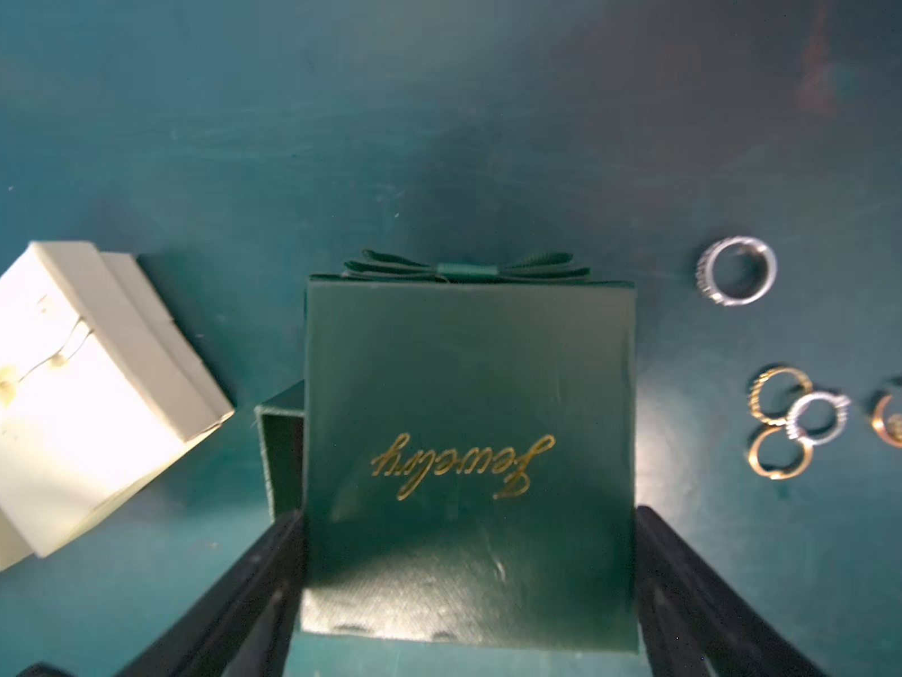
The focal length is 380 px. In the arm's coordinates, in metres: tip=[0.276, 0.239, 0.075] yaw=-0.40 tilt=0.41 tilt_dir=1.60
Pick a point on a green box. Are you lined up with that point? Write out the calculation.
Green box: at (467, 544)
Going straight down, the gripper lands at: (458, 545)
Offset right in the image ≈ 0.003 m
Offset up in the image ≈ 0.006 m
Image right, in the arm's axes = (cos(yaw), sin(yaw)) = (cos(-0.40), sin(-0.40)) = (0.921, -0.389)
Image up, in the arm's axes = (-sin(yaw), cos(yaw)) = (0.389, 0.921)
Move = offset right · image right + offset up · image up = 0.003 · (0.921, -0.389) + 0.006 · (0.389, 0.921) = (0.005, 0.004) m
Goal = tip + move = (0.276, 0.239) + (0.005, 0.004) = (0.281, 0.243) m
Length of the move = √(0.005² + 0.004²) = 0.006 m
Lined up (within 0.02 m)? 0.006 < 0.02, so yes
